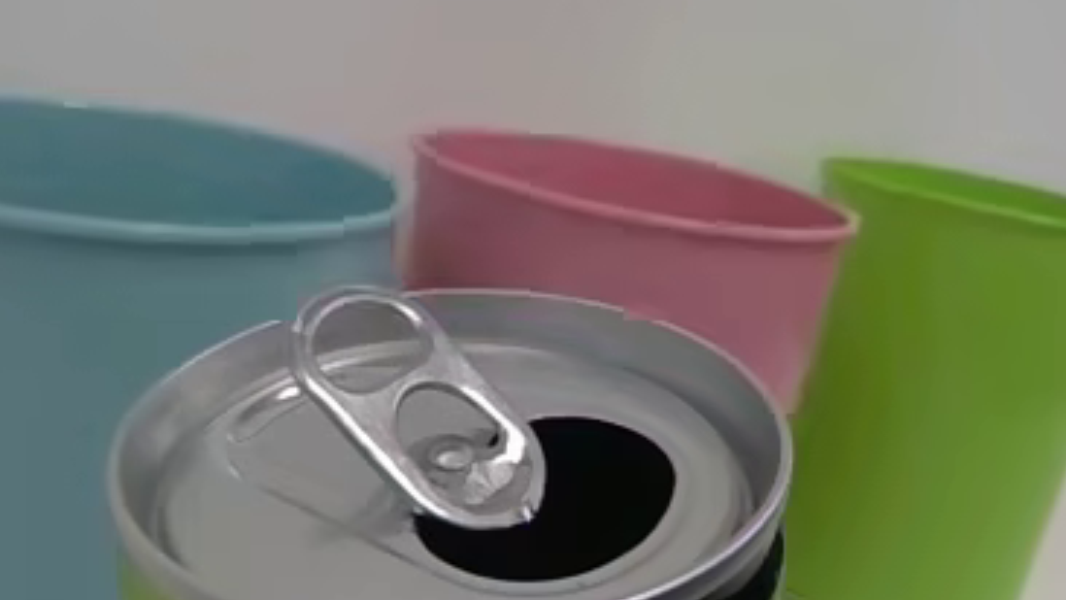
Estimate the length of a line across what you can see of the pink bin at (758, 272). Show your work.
Physical size ≈ 14.9 cm
Opposite edges: (416, 175), (823, 309)
Size in the image = √((823 - 416)² + (309 - 175)²) = 428 px
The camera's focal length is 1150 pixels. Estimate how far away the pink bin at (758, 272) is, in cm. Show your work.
Depth = focal length · physical size / size in the image = 1150 · 14.9 / 428 = 40.0 cm
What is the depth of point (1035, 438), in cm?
54.3
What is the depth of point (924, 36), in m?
0.650
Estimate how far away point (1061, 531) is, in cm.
75.1
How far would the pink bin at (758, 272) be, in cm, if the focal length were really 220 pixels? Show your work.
Depth = focal length · physical size / size in the image = 220 · 14.9 / 428 = 7.7 cm
